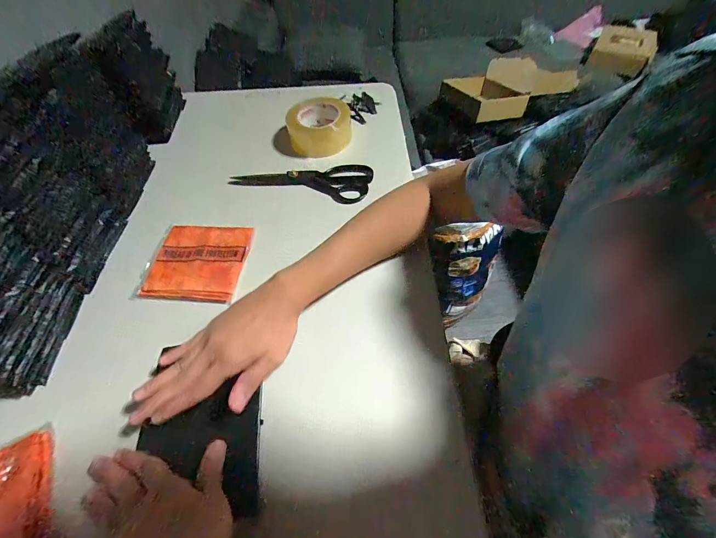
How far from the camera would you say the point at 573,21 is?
65.55 inches

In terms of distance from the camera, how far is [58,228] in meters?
0.39

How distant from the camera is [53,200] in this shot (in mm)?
388

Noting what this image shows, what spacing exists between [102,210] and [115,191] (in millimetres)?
42

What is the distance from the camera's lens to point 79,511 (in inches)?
11.16

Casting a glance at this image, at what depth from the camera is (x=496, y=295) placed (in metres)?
1.26

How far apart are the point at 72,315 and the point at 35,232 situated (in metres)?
0.11

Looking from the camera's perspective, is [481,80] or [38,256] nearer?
[38,256]

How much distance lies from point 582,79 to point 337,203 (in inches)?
50.56

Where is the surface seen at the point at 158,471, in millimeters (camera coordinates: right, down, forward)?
(-184, 187, 287)

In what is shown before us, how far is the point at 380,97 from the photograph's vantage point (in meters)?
0.67

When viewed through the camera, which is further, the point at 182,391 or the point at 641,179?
the point at 182,391

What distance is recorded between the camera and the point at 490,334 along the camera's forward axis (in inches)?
48.50

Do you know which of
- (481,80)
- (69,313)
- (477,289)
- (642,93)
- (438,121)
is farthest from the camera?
(481,80)

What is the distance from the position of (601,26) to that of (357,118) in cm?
188.9

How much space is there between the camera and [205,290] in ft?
1.37

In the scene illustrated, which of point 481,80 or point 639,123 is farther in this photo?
point 481,80

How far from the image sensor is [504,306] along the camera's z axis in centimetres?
124.9

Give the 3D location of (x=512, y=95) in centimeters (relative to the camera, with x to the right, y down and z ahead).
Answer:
(55.0, -61.8, 110.8)

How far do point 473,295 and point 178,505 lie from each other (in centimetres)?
89.7

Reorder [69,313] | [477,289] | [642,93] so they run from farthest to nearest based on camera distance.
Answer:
[477,289] → [69,313] → [642,93]

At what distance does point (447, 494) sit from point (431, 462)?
0.104 feet

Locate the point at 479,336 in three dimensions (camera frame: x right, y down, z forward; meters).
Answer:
(0.482, 0.267, 1.229)
